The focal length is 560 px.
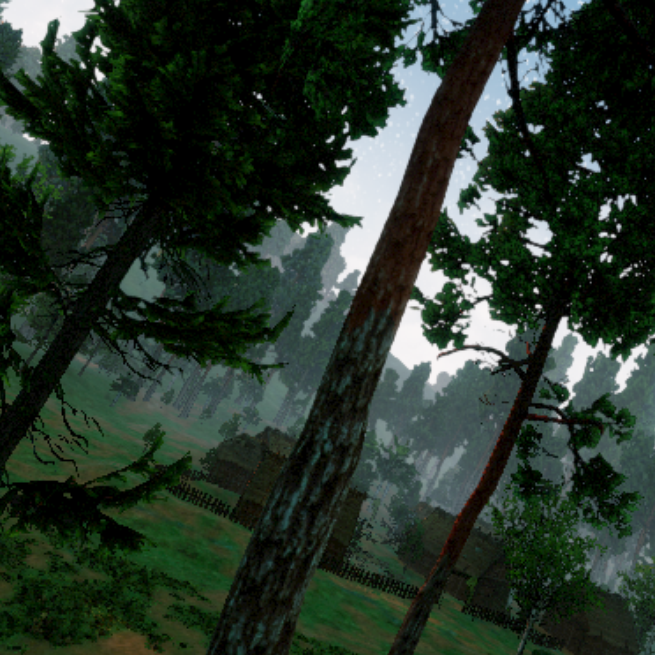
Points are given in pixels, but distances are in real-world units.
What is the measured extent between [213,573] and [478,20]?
38.5 m

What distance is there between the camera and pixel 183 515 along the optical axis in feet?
152

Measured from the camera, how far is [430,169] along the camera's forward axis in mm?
9000

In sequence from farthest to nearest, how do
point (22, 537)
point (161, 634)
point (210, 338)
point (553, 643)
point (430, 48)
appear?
point (553, 643) → point (22, 537) → point (161, 634) → point (210, 338) → point (430, 48)

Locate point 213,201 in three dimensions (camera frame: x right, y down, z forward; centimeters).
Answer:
(-279, -330, 1514)

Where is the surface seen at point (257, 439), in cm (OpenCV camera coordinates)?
(-844, 1459, 7790)

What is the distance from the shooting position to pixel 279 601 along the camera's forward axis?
7171 mm

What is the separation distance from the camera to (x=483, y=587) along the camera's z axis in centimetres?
6798

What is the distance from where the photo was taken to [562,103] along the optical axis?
17.1 metres

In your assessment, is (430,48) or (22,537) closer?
(430,48)

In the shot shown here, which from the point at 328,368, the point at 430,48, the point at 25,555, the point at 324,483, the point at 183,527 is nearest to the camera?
the point at 324,483

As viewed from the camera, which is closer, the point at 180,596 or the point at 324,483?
the point at 324,483

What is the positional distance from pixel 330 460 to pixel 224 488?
68.1 metres

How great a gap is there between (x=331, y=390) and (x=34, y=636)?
21.7 m

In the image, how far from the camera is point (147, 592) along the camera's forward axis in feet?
106

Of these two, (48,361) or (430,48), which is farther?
(48,361)

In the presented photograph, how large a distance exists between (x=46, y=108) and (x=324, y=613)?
37.8 metres

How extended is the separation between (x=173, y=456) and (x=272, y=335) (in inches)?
2469

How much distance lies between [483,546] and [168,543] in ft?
147

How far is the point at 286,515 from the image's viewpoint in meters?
7.39

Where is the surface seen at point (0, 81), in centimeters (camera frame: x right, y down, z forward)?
(-820, -639, 1586)

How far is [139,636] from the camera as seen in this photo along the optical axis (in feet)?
88.1

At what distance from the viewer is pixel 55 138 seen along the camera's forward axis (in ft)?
53.4
